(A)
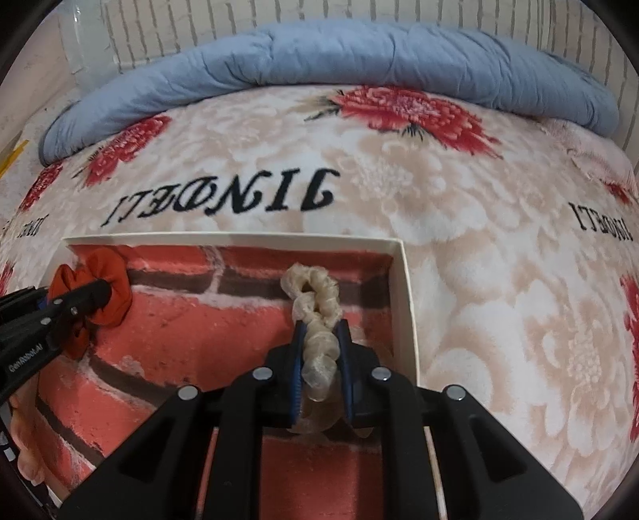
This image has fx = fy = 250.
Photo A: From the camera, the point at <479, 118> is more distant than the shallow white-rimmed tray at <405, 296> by 20.7 cm.
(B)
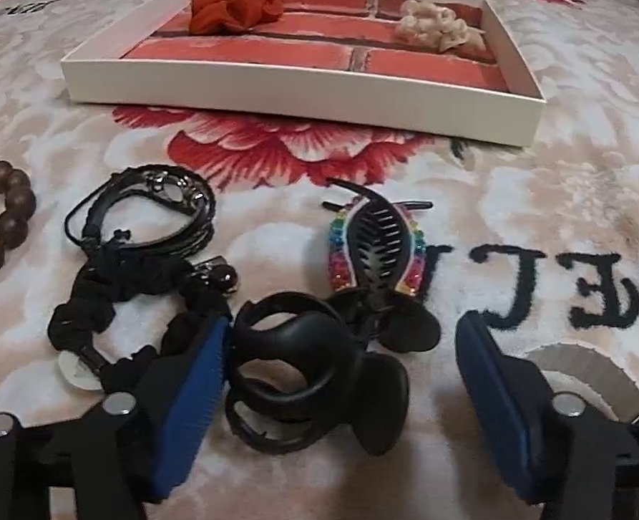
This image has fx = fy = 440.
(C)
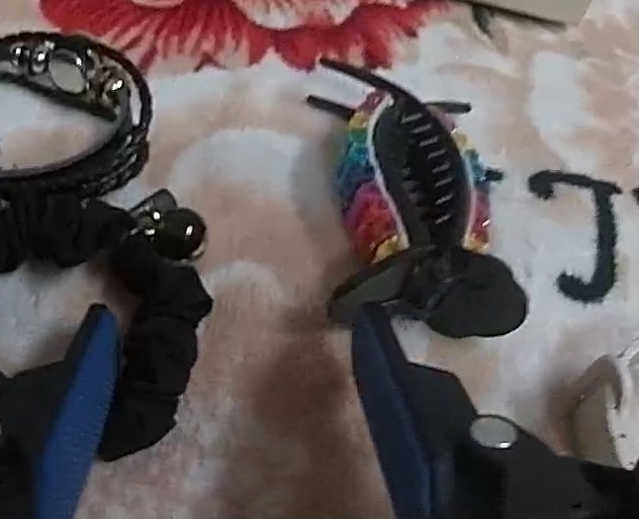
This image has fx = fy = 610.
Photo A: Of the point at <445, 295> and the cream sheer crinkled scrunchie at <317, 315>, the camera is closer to the cream sheer crinkled scrunchie at <317, 315>.
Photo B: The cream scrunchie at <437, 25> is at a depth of 32.8 cm.
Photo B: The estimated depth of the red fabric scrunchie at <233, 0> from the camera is 33.0 cm.
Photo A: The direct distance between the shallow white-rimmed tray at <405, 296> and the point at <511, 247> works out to 12.5 cm.
